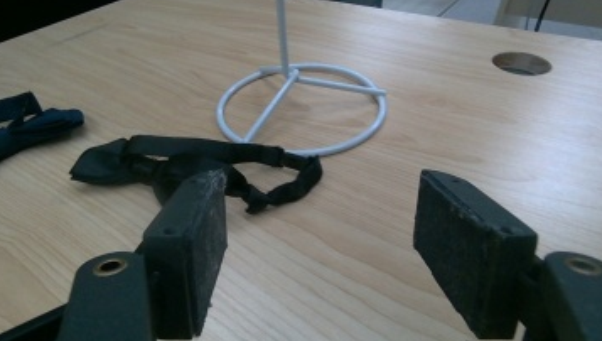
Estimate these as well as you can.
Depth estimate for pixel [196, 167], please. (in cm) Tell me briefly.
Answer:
Looking through the camera, pixel [196, 167] is about 21.8 centimetres away.
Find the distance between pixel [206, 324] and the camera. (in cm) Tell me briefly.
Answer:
The estimated depth of pixel [206, 324] from the camera is 16.7 centimetres.
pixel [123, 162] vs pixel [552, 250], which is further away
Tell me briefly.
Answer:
In this photo, of pixel [123, 162] and pixel [552, 250], the more distant one is pixel [123, 162].
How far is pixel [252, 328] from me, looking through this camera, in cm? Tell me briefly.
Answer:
In camera coordinates, pixel [252, 328] has a depth of 16.5 centimetres.
